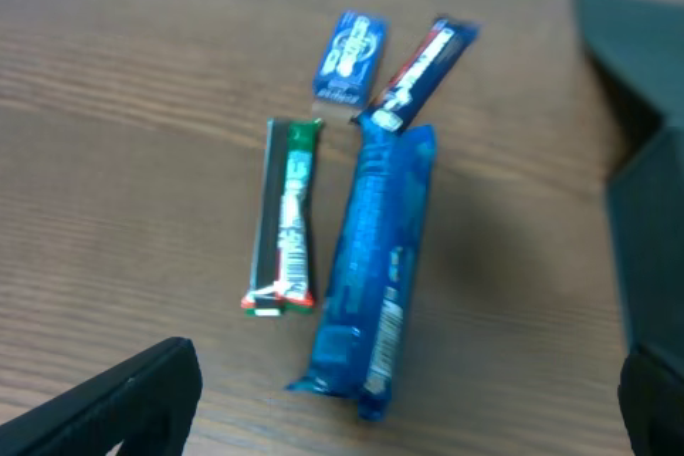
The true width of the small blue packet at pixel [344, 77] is 4.0 centimetres.
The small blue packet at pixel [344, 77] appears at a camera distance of 33.2 centimetres.
